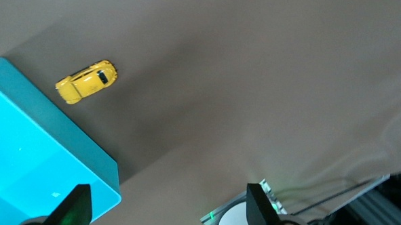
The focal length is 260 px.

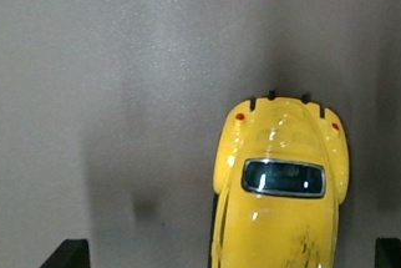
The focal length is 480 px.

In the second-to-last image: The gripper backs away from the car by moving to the right.
